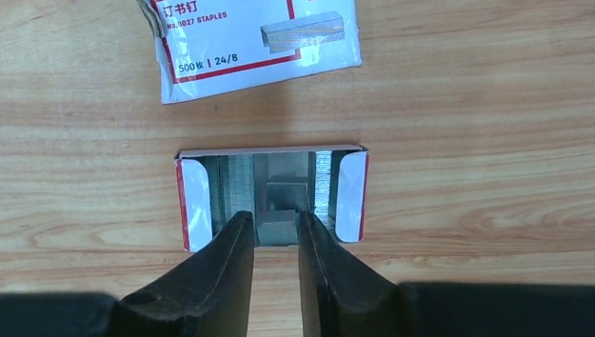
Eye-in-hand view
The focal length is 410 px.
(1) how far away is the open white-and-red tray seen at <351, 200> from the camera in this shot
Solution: 6.1 inches.
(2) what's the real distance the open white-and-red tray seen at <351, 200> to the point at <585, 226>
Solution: 4.5 inches.
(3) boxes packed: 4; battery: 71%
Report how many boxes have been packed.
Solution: 4 boxes have been packed.
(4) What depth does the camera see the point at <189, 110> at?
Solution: 5.7 inches.
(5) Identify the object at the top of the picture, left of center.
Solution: It is a white package with red lines and printed text.
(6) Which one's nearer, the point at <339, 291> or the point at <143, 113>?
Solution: The point at <339, 291>.
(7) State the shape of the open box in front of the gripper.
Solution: The open box is rectangular.
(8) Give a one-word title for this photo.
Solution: Staples
